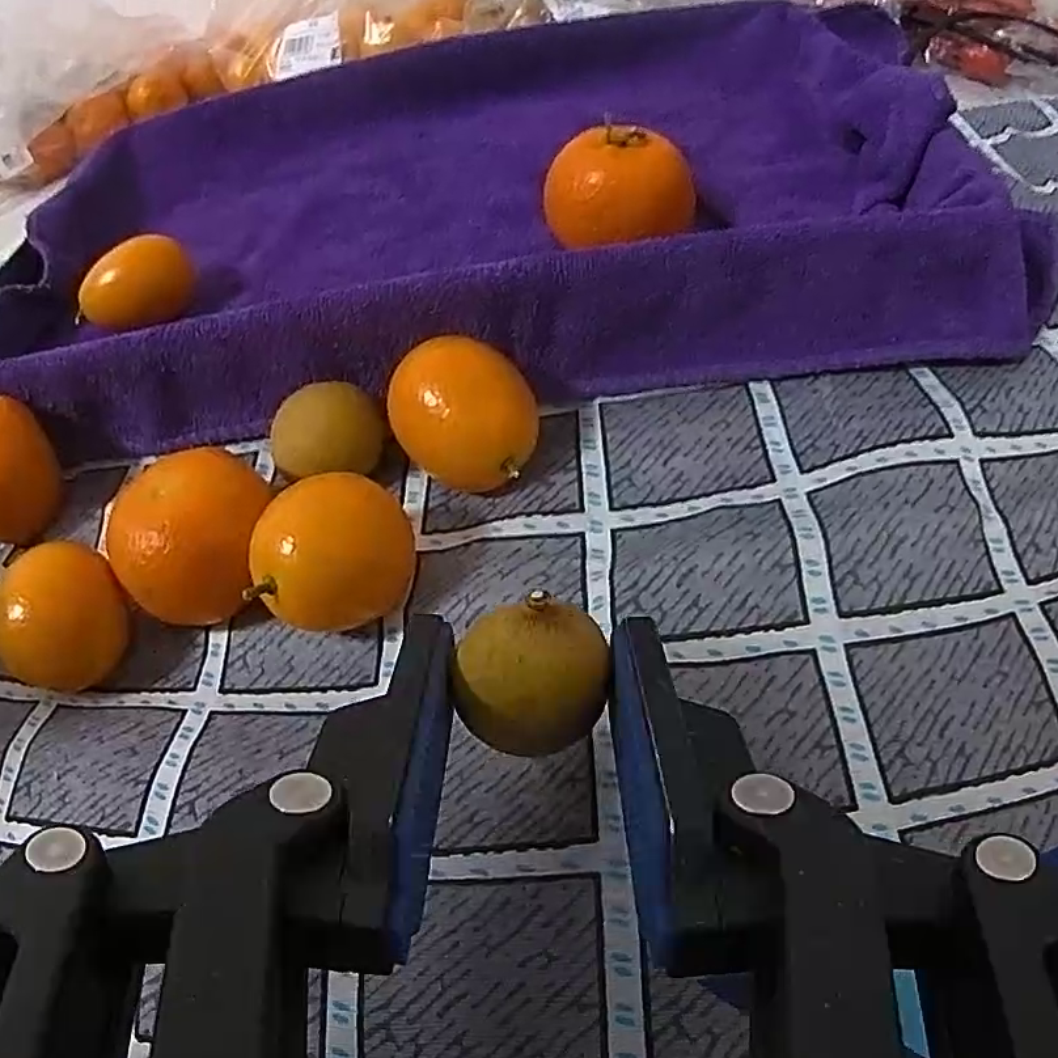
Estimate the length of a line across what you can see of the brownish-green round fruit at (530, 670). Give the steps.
Physical size ≈ 2.2 cm
Endpoints: (505, 604), (561, 752)
Size in pixels = √((561 − 505)² + (752 − 604)²) = 158 px
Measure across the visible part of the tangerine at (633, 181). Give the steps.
Physical size ≈ 4.2 cm
Endpoints: (543, 194), (692, 173)
Size in pixels = √((692 − 543)² + (194 − 173)²) = 150 px
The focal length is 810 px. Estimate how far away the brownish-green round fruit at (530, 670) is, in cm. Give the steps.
Depth = focal length × physical size / size in pixels = 810 × 2.2 / 158 = 11.3 cm
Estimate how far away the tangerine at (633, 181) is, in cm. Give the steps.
Depth = focal length × physical size / size in pixels = 810 × 4.2 / 150 = 22.7 cm
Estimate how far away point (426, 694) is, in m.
0.09
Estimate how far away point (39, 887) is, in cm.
5.4
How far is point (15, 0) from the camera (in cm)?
33.5
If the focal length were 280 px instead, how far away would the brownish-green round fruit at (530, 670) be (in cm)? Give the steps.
Depth = focal length × physical size / size in pixels = 280 × 2.2 / 158 = 3.9 cm
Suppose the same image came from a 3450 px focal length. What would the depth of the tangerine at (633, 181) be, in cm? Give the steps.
Depth = focal length × physical size / size in pixels = 3450 × 4.2 / 150 = 96.6 cm
